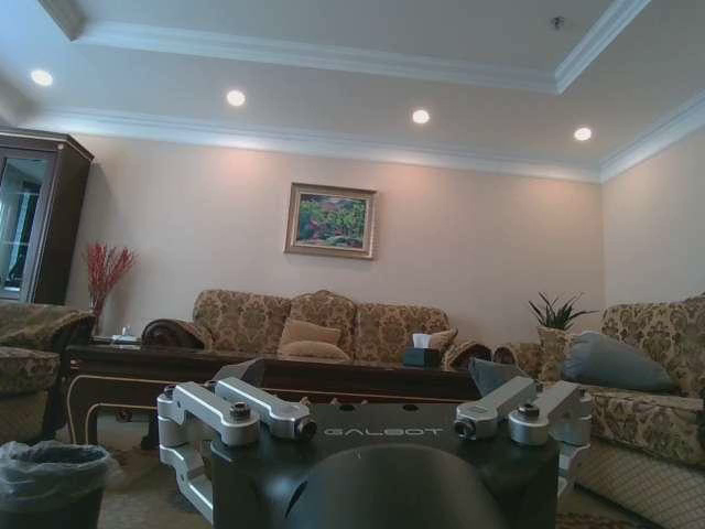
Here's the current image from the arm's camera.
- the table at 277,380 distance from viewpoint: 154 cm
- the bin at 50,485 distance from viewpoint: 95 cm
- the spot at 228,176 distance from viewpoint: 387 cm
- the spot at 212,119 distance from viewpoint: 389 cm
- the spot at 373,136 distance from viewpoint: 398 cm
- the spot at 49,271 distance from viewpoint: 331 cm
